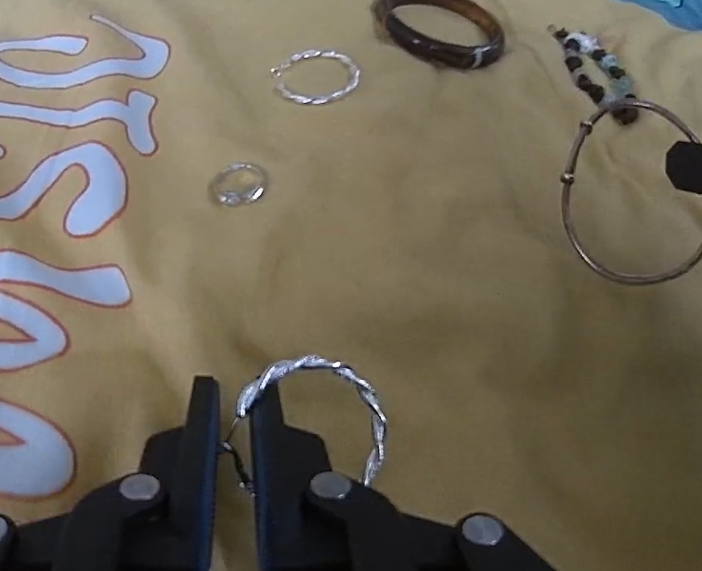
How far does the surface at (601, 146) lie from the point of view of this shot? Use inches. Roughly 8.8 inches from the viewpoint.
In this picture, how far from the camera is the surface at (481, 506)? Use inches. It's 4.9 inches away.
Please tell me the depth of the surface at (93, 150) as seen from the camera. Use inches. 6.6 inches or so.
